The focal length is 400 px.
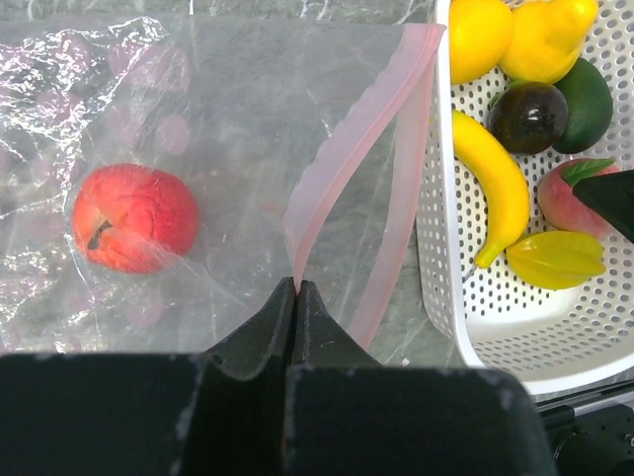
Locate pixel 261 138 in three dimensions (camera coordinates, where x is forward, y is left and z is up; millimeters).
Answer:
(328, 46, 82)

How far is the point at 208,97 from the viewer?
31.4 centimetres

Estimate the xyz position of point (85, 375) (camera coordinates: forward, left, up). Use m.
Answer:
(0.032, 0.019, -0.011)

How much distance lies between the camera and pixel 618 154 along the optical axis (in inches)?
15.17

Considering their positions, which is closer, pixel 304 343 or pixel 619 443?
pixel 304 343

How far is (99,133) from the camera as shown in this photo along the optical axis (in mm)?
291

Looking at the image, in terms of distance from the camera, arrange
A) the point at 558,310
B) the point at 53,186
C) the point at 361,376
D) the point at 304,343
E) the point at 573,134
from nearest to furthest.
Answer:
1. the point at 361,376
2. the point at 304,343
3. the point at 53,186
4. the point at 573,134
5. the point at 558,310

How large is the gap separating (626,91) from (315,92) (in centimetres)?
29.7

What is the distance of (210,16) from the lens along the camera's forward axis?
313 millimetres

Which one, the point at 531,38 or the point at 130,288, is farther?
the point at 531,38

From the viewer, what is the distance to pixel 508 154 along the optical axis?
0.357 metres

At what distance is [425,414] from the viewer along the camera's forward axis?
3.0 centimetres

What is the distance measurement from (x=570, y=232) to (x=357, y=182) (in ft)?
0.676

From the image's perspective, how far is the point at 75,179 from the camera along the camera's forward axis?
0.943 ft

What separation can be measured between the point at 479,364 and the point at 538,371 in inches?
2.98

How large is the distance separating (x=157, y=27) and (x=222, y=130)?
8.9 centimetres

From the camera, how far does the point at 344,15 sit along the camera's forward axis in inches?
13.66
